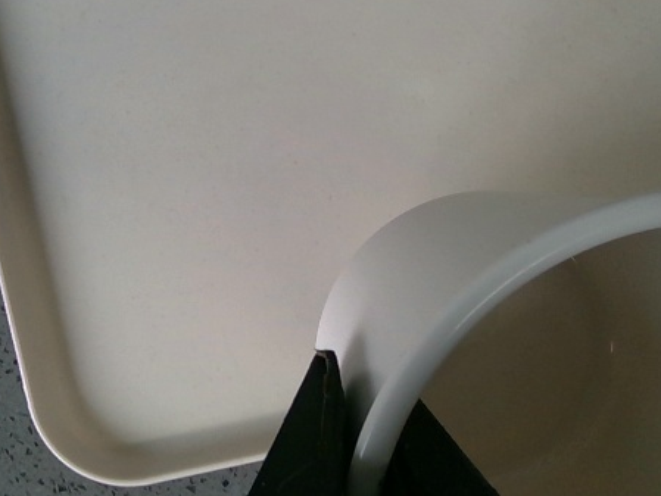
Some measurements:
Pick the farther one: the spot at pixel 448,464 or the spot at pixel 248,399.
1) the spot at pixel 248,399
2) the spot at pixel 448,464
1
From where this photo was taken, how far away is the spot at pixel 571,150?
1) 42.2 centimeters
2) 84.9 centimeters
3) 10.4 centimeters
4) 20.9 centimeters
4
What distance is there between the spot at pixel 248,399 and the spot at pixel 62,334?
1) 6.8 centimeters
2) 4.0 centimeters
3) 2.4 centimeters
1
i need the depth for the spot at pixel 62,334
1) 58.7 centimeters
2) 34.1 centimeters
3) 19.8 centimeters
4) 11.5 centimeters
3
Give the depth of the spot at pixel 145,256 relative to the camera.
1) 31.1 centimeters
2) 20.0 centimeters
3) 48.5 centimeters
2
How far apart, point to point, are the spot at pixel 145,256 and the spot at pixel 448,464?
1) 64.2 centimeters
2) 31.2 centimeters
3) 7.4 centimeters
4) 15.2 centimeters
4
